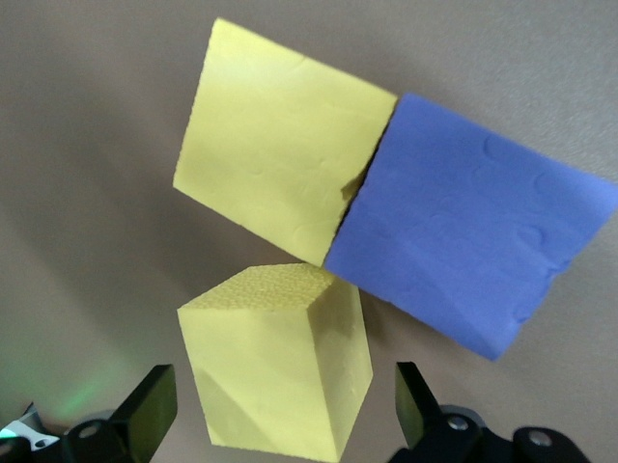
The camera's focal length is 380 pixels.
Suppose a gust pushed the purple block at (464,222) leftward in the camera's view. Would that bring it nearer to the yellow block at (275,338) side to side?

yes

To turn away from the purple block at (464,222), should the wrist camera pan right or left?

left

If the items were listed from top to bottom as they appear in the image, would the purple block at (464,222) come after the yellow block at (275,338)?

no

